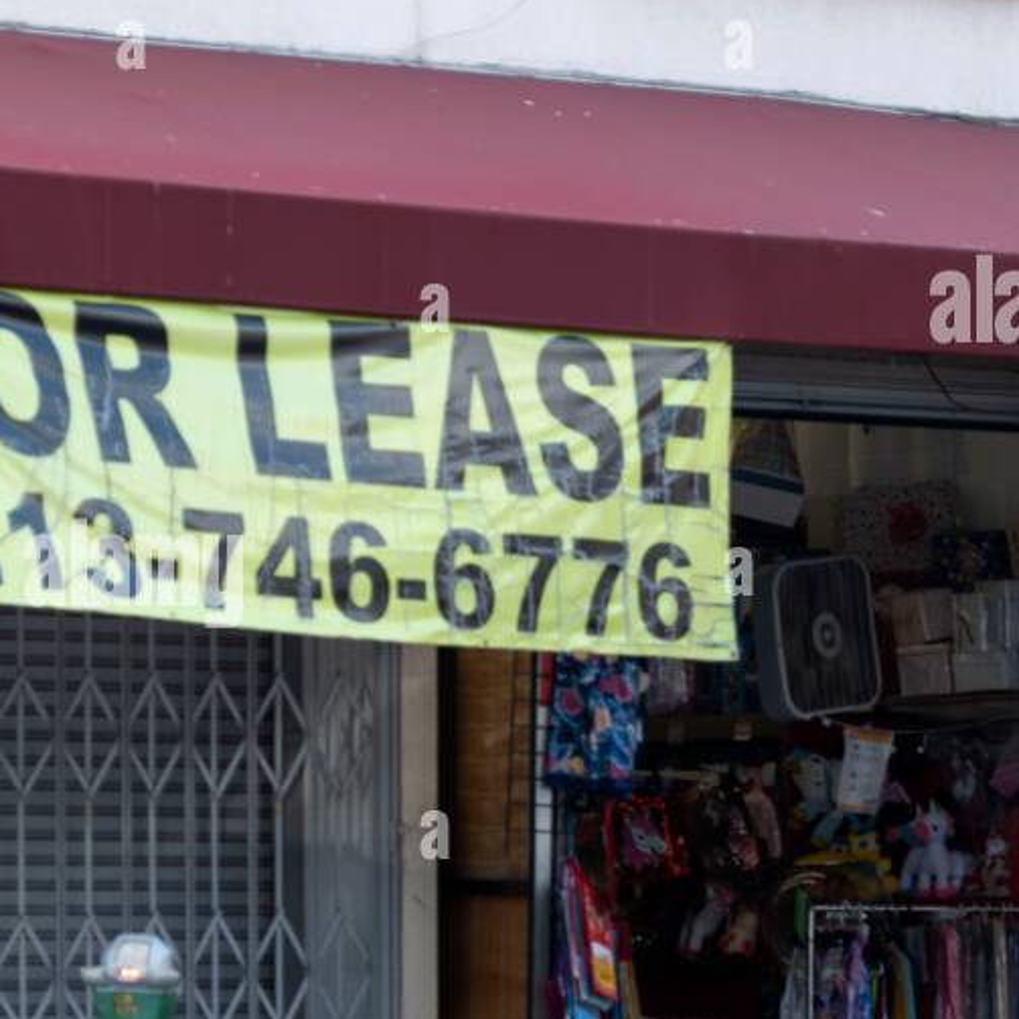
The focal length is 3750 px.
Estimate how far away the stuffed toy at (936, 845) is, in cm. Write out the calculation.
Opposite edges: (931, 800), (931, 899)
Actual span ≈ 39.9 cm
Span in the image = 899 - 800 = 99 px
Distance from the camera = focal length × actual span / span in the image = 3750 × 39.9 / 99 = 1511.4 cm
